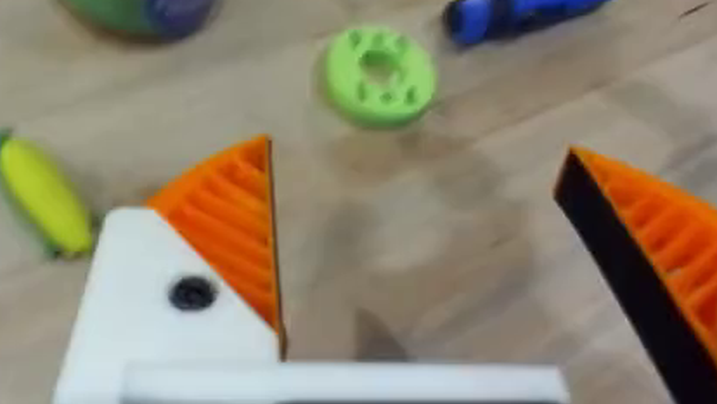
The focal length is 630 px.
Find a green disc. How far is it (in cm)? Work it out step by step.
Pixel: (380, 73)
Edges: (324, 76), (435, 76)
Apparent size = 435 - 324 = 111 px
True size ~ 9.0 cm
Depth = focal length * true size / apparent size = 630 * 9.0 / 111 = 51.1 cm
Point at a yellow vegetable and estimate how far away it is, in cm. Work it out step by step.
Pixel: (38, 191)
Edges: (20, 210), (63, 176)
Apparent size = sqrt((63 - 20)**2 + (210 - 176)**2) = 55 px
True size ~ 3.2 cm
Depth = focal length * true size / apparent size = 630 * 3.2 / 55 = 36.7 cm
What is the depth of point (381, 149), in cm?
47.7
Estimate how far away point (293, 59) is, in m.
0.51
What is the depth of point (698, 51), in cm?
61.5
